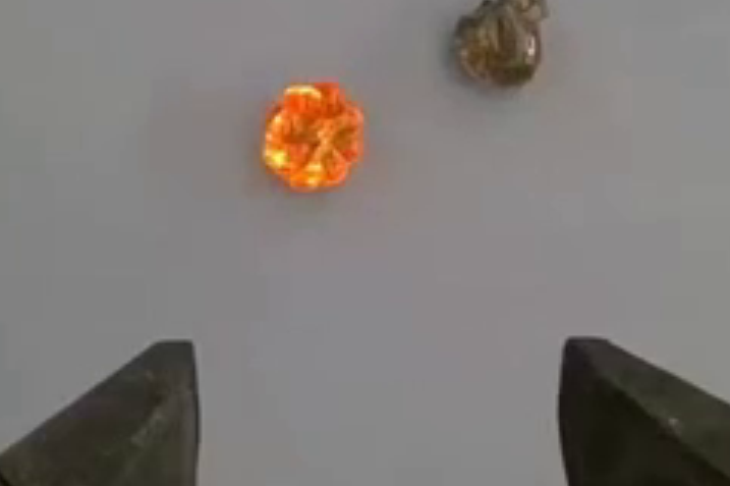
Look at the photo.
<question>If someone at the camera is told to take the leftmost of the two, which do they pick, the orange pumpkin or the dark skull?</question>
<answer>the orange pumpkin</answer>
<question>If the dark skull started tipping sideways toward the orange pumpkin, which side of the dark skull, left or right as the camera sees it, would need a brace?</question>
<answer>left</answer>
<question>If you spun the picture half a turn, which of the orange pumpkin or the dark skull would sit higher in the frame?</question>
<answer>the orange pumpkin</answer>
<question>If the picture were mirrored top-to-bottom, would the dark skull then sit nearer the bottom edge than the orange pumpkin?</question>
<answer>yes</answer>
